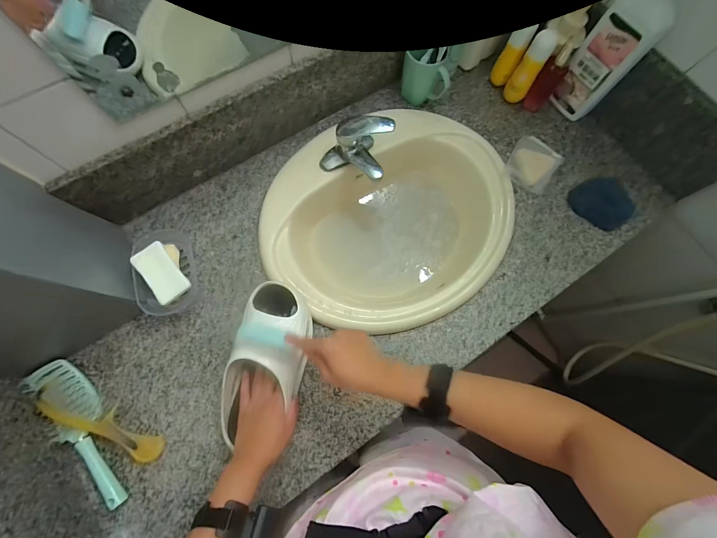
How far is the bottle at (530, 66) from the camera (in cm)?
67.4
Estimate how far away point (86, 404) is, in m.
0.495
